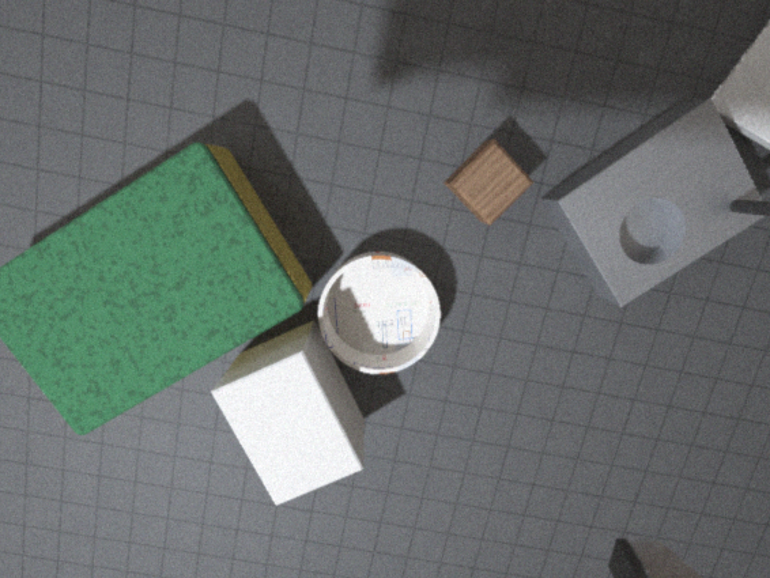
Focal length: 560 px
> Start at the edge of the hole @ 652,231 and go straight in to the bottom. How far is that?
1.4 cm
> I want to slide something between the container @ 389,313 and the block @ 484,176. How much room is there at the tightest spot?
3.4 cm
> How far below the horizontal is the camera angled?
79°
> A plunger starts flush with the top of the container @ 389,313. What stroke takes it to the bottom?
1.9 cm
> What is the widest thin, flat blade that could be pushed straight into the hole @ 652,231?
2.7 cm
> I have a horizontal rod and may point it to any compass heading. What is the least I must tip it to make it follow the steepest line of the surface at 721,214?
0°
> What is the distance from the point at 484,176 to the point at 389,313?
7.5 cm
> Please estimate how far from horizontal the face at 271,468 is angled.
0°
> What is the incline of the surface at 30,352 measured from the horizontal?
0°
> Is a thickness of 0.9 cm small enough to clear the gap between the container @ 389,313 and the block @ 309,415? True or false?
false
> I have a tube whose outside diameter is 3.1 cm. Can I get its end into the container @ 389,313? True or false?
true
